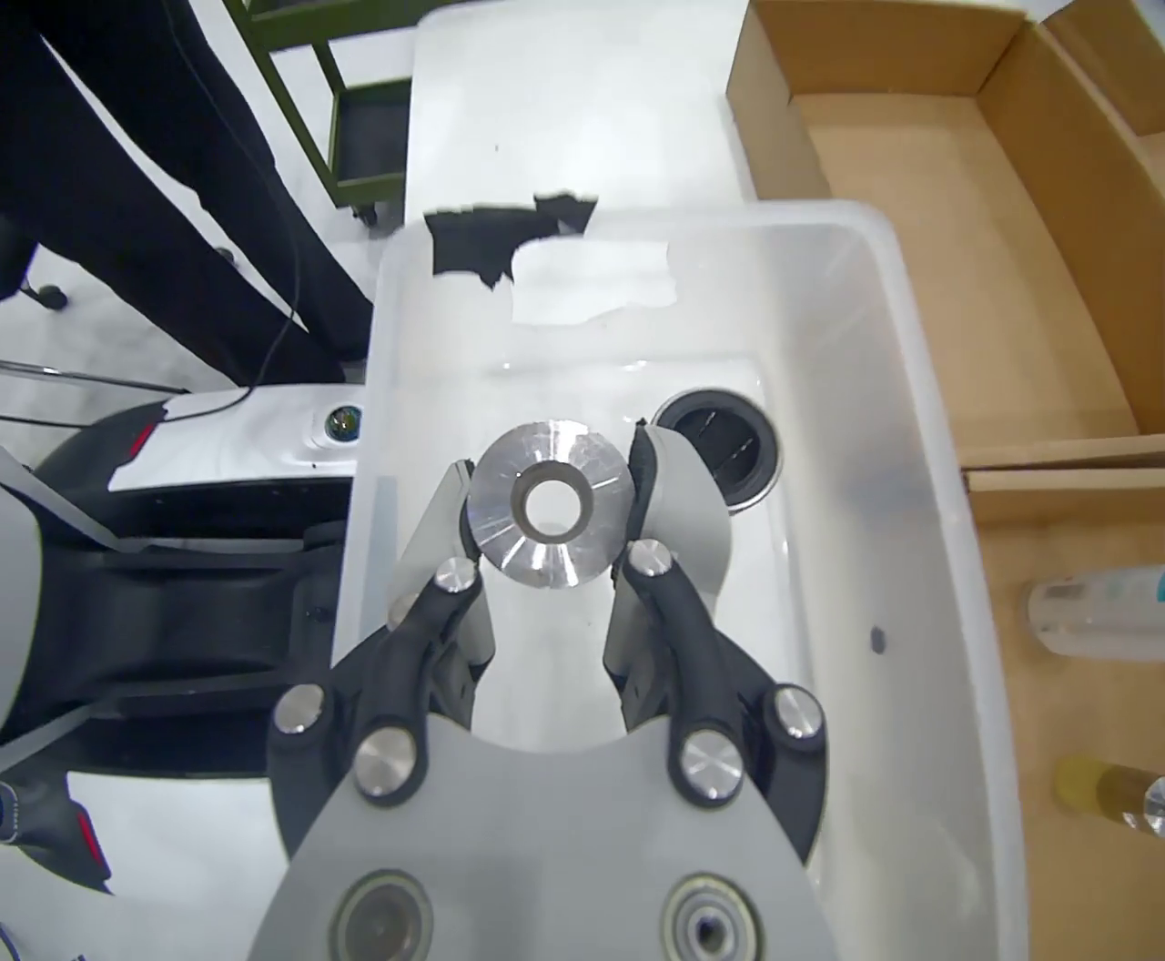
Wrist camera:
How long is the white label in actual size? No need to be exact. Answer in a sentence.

At full length, the white label measures close to 7 cm.

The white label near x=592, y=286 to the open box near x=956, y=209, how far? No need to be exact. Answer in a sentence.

A string stretched from the white label to the open box would measure 28 cm.

